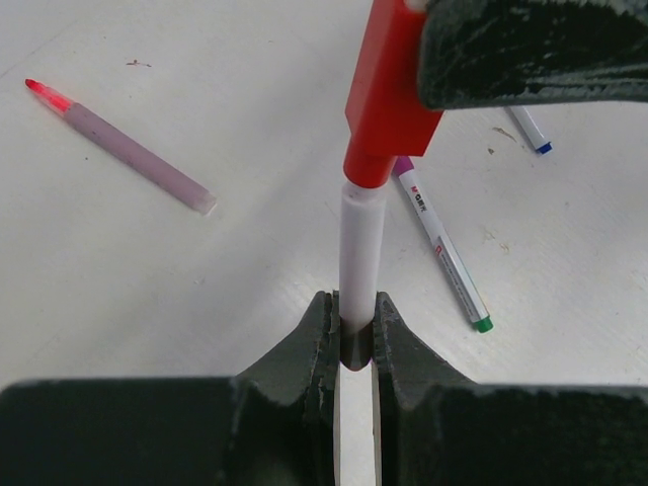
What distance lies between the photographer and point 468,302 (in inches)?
9.35

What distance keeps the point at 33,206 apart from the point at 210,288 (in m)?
0.091

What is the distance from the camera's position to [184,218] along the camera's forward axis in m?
0.230

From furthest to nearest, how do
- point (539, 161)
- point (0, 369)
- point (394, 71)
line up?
point (539, 161) > point (0, 369) > point (394, 71)

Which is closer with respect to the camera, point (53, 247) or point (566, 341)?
point (53, 247)

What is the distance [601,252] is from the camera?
263mm

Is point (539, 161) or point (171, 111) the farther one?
point (539, 161)

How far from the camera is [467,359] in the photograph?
0.785 ft

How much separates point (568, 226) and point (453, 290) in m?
0.090

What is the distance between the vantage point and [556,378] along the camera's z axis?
245 millimetres

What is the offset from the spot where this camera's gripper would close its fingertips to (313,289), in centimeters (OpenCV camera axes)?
(-1.8, 0.5, 8.5)

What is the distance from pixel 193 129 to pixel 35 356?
13.1 cm

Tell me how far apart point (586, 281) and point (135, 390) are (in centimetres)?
28.5

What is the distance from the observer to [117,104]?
0.235 metres

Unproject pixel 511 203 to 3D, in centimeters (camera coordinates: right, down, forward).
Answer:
(11.5, -2.4, 25.9)

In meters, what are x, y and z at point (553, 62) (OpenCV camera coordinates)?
(0.028, -0.022, 0.051)

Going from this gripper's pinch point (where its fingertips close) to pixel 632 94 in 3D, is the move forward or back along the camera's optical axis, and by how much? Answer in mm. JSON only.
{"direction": "back", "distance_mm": 94}

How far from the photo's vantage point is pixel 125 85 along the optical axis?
0.237 m

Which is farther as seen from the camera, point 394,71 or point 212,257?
point 212,257

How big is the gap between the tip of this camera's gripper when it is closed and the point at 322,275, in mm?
88

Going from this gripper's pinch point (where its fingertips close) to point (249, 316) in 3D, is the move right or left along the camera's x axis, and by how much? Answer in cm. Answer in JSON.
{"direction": "left", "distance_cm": 5.0}

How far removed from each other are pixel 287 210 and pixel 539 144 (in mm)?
161

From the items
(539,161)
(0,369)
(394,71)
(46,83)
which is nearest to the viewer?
(394,71)

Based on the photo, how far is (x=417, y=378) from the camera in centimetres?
7.5

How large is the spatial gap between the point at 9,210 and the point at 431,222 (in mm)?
209

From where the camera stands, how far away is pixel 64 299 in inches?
8.54

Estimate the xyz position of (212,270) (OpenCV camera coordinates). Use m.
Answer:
(-0.056, 0.014, 0.228)
